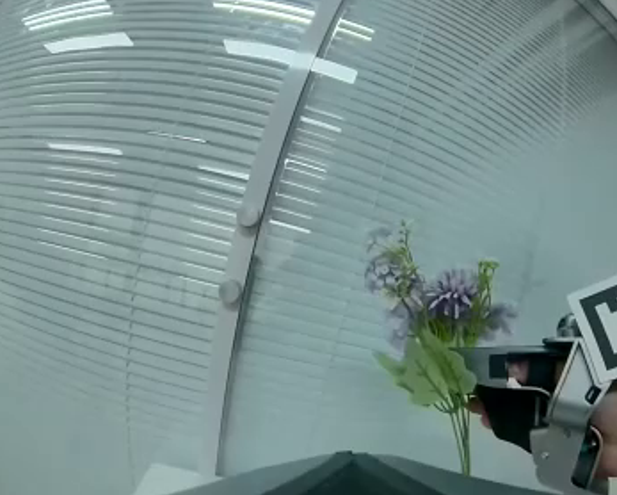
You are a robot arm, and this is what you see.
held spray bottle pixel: Not in the image.
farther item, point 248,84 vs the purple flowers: Point 248,84.
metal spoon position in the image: Metal spoon not found.
